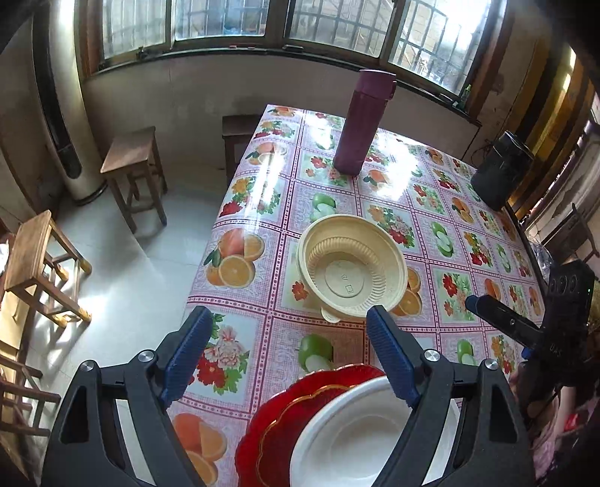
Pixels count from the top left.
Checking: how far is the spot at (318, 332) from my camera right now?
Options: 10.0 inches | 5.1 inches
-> 10.0 inches
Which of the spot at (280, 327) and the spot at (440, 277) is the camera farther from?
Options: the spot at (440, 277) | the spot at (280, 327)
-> the spot at (440, 277)
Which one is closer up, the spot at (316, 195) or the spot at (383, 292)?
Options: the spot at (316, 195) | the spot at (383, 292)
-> the spot at (383, 292)
